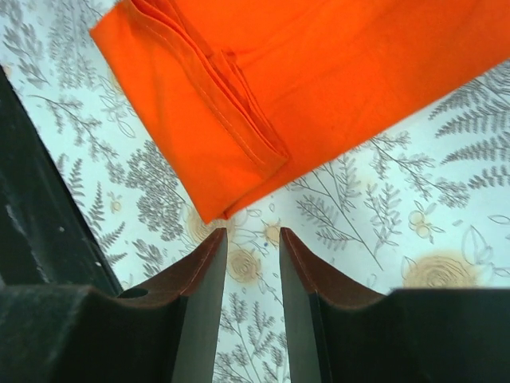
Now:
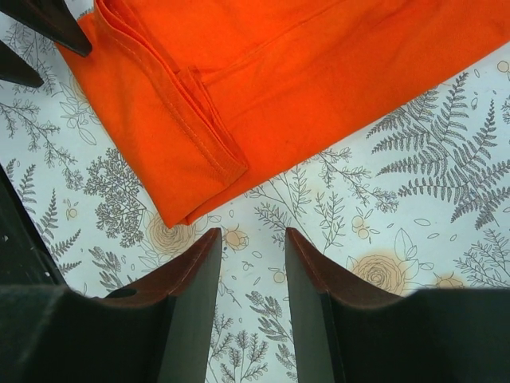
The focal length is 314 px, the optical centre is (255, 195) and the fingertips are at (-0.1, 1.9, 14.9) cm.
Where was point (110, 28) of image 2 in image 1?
[140, 14]
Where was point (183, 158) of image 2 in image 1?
[218, 150]
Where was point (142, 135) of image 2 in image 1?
[176, 126]
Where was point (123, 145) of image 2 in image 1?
[158, 138]
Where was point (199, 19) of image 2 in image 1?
out of view
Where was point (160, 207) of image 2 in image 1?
[196, 202]
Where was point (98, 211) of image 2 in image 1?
[139, 205]
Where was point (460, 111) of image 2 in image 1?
out of view
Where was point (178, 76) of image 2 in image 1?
[211, 61]
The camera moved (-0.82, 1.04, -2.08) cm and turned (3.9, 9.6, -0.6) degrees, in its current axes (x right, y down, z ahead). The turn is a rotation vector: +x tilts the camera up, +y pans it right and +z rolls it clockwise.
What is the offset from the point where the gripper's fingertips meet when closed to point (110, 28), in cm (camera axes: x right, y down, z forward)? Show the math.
Same point in image 1: (140, 14)
Lens distortion: small
Corrected for the turn = (140, 14) rotated by (-3.9, -9.6, 0.6) degrees = (84, 27)
Parallax in x = 84 - 110 = -26 px
Pixels from centre = 84 - 255 = -171 px
Depth = (focal length * move right - pixels from centre * move ahead) / parallax = (314 * (-0.82) - (-171) * (-2.08)) / (-26) = (-257.48 - 355.68) / (-26) = -613.16 / (-26) = 23.6 cm
Right of the camera ~ -11.0 cm
Down from the camera ~ -12.7 cm
Offset = (right, down, depth) - fingertips = (-11.0, -12.7, 23.6) - (-0.1, 1.9, 14.9) = (-10.9, -14.6, 8.7) cm
Would the fingertips close on that exact spot? no
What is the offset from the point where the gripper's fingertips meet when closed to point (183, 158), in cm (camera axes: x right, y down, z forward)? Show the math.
Same point in image 1: (218, 150)
Lens distortion: small
Corrected for the turn = (218, 150) rotated by (-3.9, -9.6, 0.6) degrees = (164, 170)
Parallax in x = 164 - 183 = -19 px
Pixels from centre = 164 - 255 = -91 px
Depth = (focal length * move right - pixels from centre * move ahead) / parallax = (314 * (-0.82) - (-91) * (-2.08)) / (-19) = (-257.48 - 189.28) / (-19) = -446.76 / (-19) = 23.5 cm
Right of the camera = (x - centre x) * depth / focal length = (183 - 255) * 23.5 / 314 = -5.4 cm
Down from the camera = (y - centre y) * depth / focal length = (158 - 195) * 23.5 / 314 = -2.8 cm
Offset = (right, down, depth) - fingertips = (-5.4, -2.8, 23.5) - (-0.1, 1.9, 14.9) = (-5.3, -4.7, 8.6) cm
Would the fingertips close on that exact spot? no
